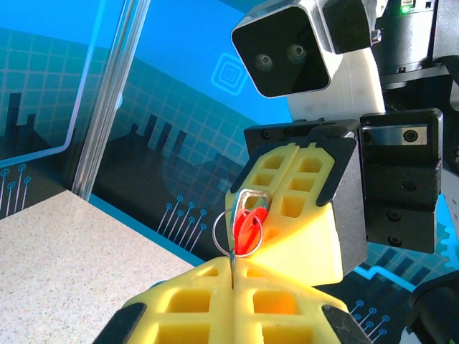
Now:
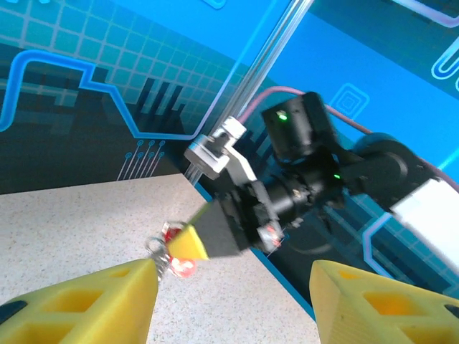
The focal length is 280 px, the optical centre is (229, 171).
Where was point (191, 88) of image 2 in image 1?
[35, 92]
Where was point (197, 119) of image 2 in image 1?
[62, 125]
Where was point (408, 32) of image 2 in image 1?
out of view
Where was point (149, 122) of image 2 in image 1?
out of view
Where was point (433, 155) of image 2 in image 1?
hidden
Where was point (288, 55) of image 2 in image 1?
[153, 28]
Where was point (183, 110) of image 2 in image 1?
[37, 121]
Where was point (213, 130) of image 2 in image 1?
[90, 131]
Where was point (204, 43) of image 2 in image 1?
[28, 30]
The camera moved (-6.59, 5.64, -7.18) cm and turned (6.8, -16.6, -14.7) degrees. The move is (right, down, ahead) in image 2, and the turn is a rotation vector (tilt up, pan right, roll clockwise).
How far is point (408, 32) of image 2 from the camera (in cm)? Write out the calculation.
In image 1: out of view, so can't triangulate
Depth by eye ≈ 60.0 cm
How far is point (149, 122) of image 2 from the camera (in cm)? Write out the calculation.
In image 1: out of view, so can't triangulate
Depth by eye ≈ 67.5 cm
